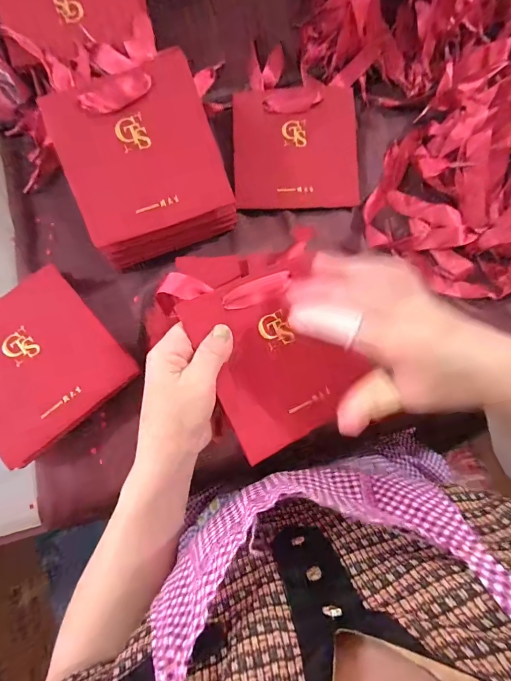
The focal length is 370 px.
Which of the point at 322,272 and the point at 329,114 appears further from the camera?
the point at 329,114

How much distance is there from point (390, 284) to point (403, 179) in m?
0.24

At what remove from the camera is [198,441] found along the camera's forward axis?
0.897 feet

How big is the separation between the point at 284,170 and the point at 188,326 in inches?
9.40

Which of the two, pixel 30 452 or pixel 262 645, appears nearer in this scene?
pixel 262 645

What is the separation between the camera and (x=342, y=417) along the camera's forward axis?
0.885 feet

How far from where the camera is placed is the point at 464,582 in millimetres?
195

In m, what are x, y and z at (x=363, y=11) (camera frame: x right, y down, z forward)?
(0.116, -0.353, 0.392)

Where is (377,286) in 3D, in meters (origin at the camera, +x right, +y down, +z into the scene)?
(0.087, -0.039, 0.261)

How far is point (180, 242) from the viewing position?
14.69 inches

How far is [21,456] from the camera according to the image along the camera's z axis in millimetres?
324

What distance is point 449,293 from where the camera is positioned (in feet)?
1.31

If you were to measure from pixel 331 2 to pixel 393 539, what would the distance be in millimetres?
518

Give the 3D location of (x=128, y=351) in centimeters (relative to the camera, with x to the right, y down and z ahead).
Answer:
(-12.9, 1.2, 37.1)

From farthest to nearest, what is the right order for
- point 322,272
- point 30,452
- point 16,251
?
point 16,251
point 30,452
point 322,272

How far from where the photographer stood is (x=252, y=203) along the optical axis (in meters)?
0.42

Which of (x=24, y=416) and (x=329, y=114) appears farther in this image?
(x=329, y=114)

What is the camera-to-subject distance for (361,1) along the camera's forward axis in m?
0.39

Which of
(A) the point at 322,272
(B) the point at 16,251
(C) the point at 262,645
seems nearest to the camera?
(C) the point at 262,645

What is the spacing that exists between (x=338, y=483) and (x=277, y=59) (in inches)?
18.86

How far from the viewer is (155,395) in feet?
0.87

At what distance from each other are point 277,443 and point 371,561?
0.325ft

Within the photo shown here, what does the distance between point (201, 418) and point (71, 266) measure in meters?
0.26
